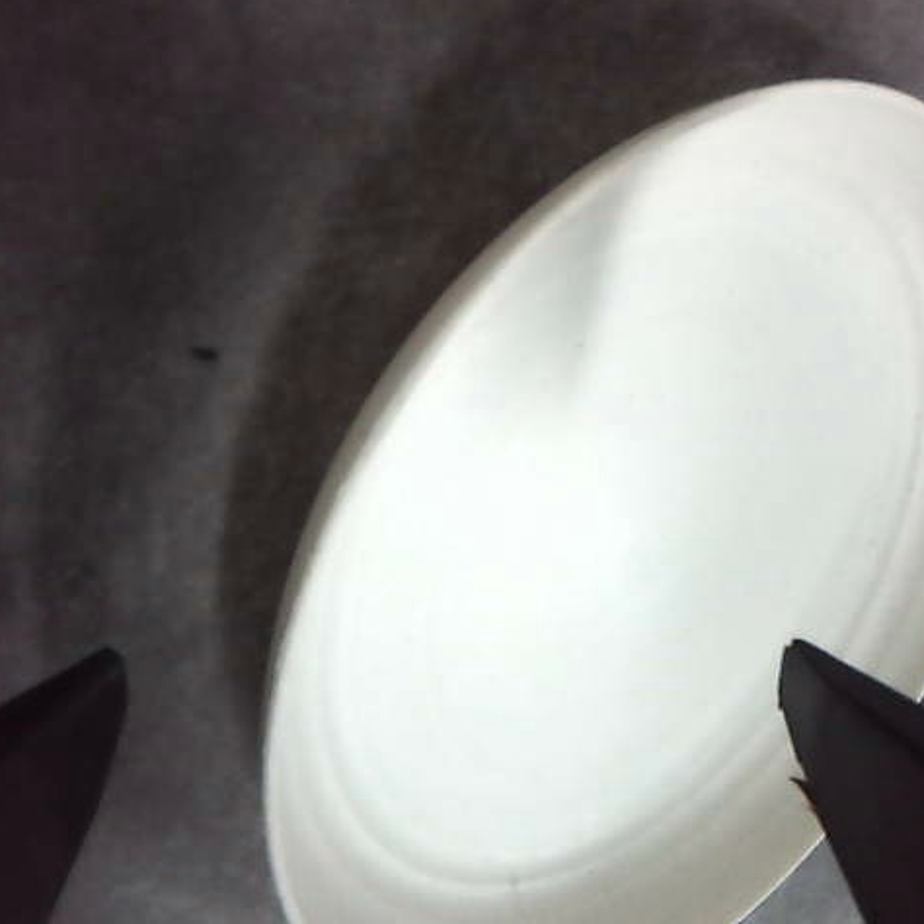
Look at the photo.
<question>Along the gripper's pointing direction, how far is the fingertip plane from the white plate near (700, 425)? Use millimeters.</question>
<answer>The white plate near (700, 425) is 76 mm ahead.</answer>
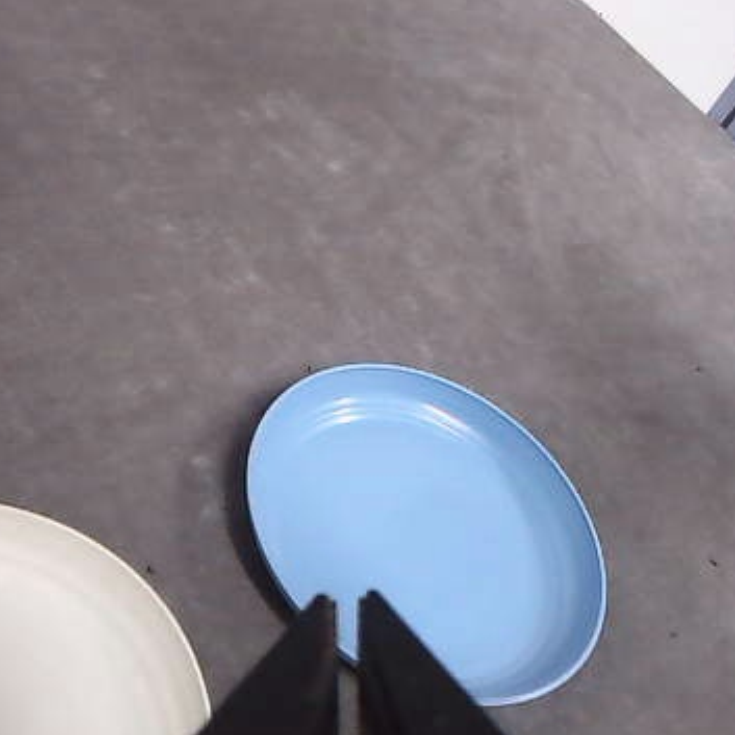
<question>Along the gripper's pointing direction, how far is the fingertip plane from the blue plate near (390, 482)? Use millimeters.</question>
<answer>The blue plate near (390, 482) is 354 mm ahead.</answer>
